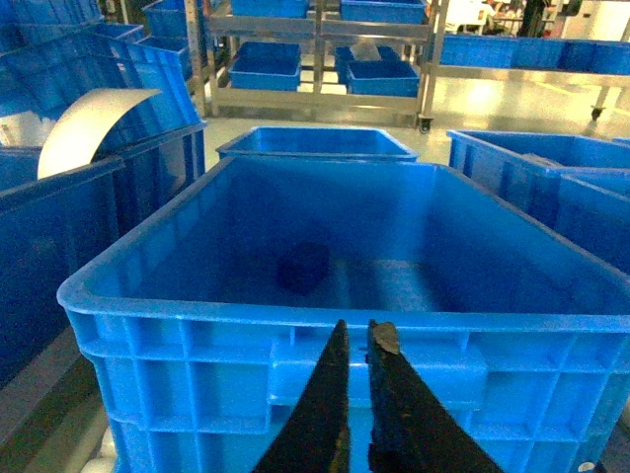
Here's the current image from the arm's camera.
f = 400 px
### Which object has the greater depth, the spot at pixel (23, 215) or the curved white sheet at (89, 122)?
the curved white sheet at (89, 122)

### Which is further into the scene, the spot at pixel (518, 272) or the spot at pixel (317, 403)?
the spot at pixel (518, 272)

### How far is the curved white sheet at (89, 122) away from the spot at pixel (155, 348)?
423 millimeters

